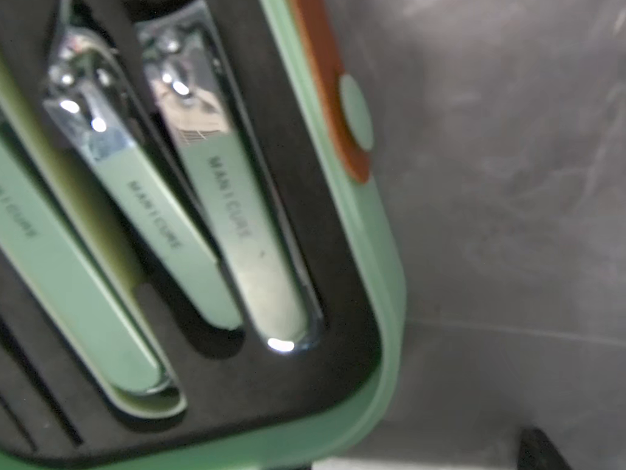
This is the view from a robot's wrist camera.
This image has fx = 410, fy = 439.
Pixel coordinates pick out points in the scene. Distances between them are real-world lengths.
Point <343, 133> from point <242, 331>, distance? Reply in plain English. The actual distance between point <343, 133> and point <242, 331> is close to 0.044 m.
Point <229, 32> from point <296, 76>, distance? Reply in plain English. The actual distance between point <229, 32> and point <296, 76> is close to 0.013 m.
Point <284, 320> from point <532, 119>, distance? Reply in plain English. The actual distance between point <284, 320> and point <532, 119> is close to 0.058 m.
